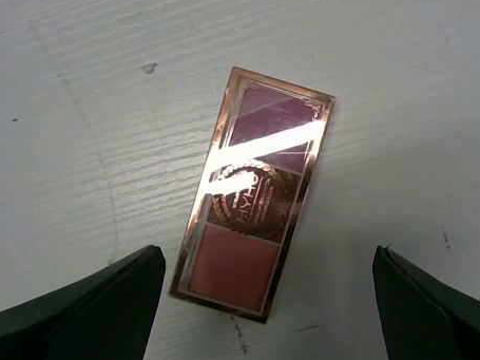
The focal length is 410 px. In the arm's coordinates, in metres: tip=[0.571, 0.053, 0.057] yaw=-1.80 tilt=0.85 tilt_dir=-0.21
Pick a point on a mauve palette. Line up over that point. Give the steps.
Mauve palette: pixel (254, 207)
Spot straight below the gripper: (272, 246)
Offset right in the image ~ -0.008 m
Offset up in the image ~ 0.018 m
Image right, in the arm's axes = (cos(yaw), sin(yaw)) = (cos(-1.80), sin(-1.80)) = (-0.227, -0.974)
Image up, in the arm's axes = (-sin(yaw), cos(yaw)) = (0.974, -0.227)
Move = offset right * image right + offset up * image up = -0.008 * (-0.227, -0.974) + 0.018 * (0.974, -0.227) = (0.019, 0.004) m
Target = tip + move = (0.571, 0.053) + (0.019, 0.004) = (0.590, 0.057) m
Distance to move = sqrt(0.019**2 + 0.004**2) = 0.019 m
Already lined up (within 0.02 m)? 0.019 < 0.02, so yes
